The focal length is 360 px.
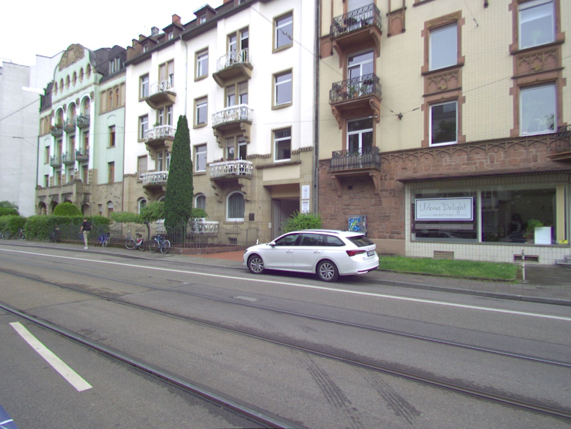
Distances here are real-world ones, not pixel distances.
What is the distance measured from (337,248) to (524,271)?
697 centimetres

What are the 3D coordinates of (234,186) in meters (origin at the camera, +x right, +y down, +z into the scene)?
(-3.41, -1.84, 23.43)

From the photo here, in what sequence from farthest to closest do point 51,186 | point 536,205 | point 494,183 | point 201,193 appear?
1. point 51,186
2. point 201,193
3. point 536,205
4. point 494,183

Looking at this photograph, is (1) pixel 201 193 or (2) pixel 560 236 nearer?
(2) pixel 560 236

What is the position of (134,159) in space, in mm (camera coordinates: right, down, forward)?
(-13529, -4766, 30868)

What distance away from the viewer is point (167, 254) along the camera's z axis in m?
17.7

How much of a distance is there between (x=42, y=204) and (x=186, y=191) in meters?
29.3

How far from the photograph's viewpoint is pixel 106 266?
41.6 feet

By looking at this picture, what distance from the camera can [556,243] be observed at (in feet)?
47.5

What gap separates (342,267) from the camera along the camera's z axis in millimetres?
10155

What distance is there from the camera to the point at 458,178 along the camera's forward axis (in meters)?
16.3

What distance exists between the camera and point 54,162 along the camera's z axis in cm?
3901

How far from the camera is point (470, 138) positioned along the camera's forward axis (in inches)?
639

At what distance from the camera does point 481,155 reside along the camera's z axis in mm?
15979

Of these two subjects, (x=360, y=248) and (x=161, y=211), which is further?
(x=161, y=211)

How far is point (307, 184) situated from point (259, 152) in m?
4.23

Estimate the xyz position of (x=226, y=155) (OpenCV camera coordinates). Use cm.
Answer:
(-409, -395, 2431)

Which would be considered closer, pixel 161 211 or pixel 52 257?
pixel 52 257

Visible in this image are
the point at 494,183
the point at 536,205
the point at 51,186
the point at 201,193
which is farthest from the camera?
the point at 51,186

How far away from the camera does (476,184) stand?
52.6ft

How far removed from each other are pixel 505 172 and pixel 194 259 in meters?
13.4

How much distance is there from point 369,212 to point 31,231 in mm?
27508

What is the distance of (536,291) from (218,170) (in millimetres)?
18997
